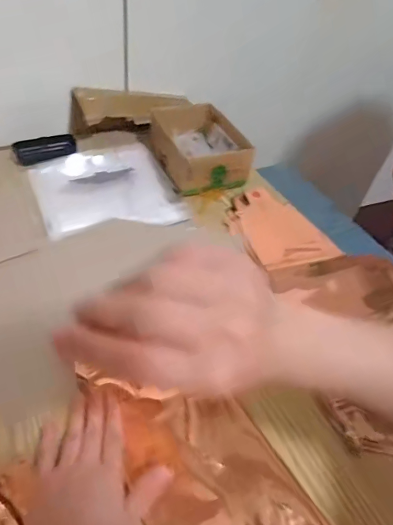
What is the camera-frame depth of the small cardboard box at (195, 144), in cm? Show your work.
Edges: (152, 149), (254, 149)
True size across the view ≈ 18.1 cm
Apparent size = 254 - 152 = 102 px
Focal length ≈ 380 px
Distance from the camera = focal length · true size / apparent size = 380 · 18.1 / 102 = 67.4 cm
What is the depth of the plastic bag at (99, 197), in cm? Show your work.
Edges: (37, 203), (170, 182)
True size across the view ≈ 21.8 cm
Apparent size = √((170 - 37)² + (203 - 182)²) = 135 px
Distance from the camera = focal length · true size / apparent size = 380 · 21.8 / 135 = 61.4 cm
